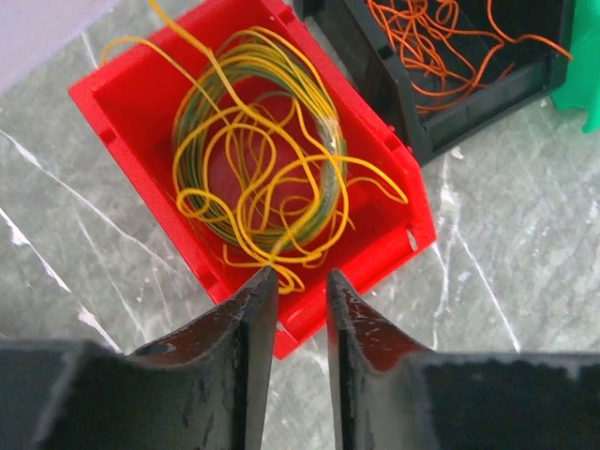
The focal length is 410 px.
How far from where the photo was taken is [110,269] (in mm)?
275

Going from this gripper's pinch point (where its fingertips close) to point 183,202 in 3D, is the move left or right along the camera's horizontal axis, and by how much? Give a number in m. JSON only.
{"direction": "left", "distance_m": 0.067}

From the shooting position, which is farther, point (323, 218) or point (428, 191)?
point (428, 191)

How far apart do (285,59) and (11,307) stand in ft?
0.78

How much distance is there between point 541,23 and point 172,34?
0.704ft

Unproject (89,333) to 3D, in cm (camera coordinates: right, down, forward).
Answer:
(-13.8, 7.1, 26.9)

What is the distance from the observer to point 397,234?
230mm

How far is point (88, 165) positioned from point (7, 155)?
5.8cm

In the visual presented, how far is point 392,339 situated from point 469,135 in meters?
0.21

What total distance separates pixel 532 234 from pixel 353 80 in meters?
0.16

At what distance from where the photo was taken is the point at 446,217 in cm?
27.5

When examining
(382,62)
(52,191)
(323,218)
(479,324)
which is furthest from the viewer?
(52,191)

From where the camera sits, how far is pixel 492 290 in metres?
0.27

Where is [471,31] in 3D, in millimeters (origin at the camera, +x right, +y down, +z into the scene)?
(122, -138, 282)

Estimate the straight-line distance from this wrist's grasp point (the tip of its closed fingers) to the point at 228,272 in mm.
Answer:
89

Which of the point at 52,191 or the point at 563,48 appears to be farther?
the point at 52,191

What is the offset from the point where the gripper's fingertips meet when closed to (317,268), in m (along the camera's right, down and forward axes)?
(0.011, 0.010, 0.116)

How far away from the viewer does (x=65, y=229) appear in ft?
0.92

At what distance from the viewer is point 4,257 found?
27.8 centimetres

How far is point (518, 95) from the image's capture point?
0.25 m

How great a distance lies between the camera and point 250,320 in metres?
0.10

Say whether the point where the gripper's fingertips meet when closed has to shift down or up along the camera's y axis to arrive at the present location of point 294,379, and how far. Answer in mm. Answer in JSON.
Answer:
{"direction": "down", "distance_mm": 81}

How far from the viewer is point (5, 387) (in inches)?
1.30

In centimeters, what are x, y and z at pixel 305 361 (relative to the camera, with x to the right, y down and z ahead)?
(0.4, 8.8, 26.1)

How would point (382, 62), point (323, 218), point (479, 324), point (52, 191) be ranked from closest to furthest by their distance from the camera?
point (382, 62) < point (323, 218) < point (479, 324) < point (52, 191)

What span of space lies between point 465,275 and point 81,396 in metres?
0.27

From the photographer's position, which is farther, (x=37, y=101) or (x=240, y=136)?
(x=37, y=101)
